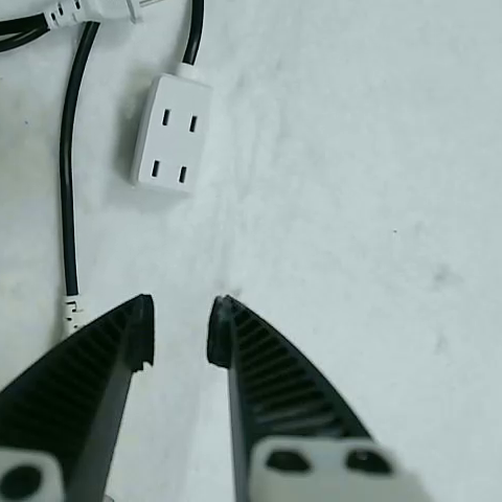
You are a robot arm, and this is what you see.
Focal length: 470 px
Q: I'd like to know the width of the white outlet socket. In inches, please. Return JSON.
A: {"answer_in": 1.1}
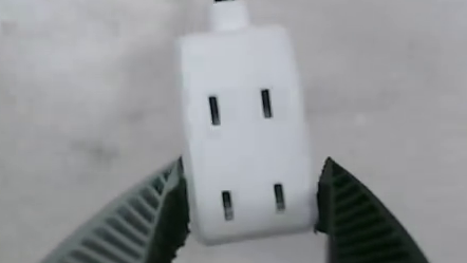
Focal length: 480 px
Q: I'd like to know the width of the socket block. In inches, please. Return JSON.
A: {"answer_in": 1.1}
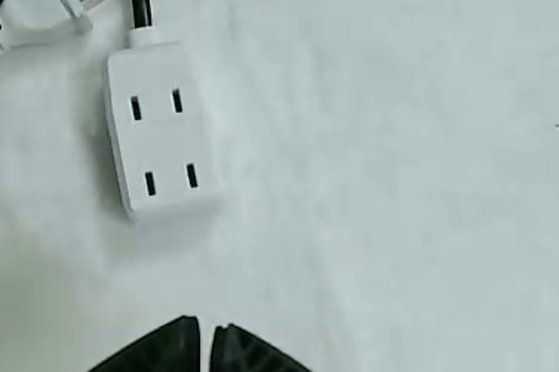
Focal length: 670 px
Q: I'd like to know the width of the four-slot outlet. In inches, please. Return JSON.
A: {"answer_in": 1.1}
